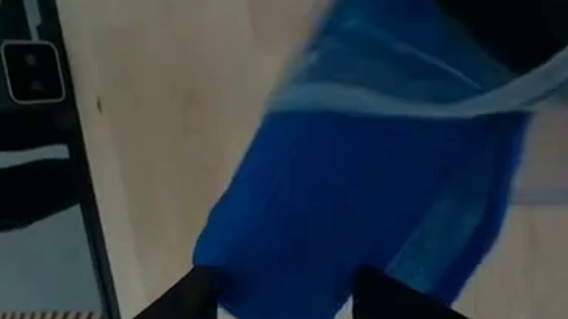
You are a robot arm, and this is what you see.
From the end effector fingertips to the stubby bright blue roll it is three centimetres.
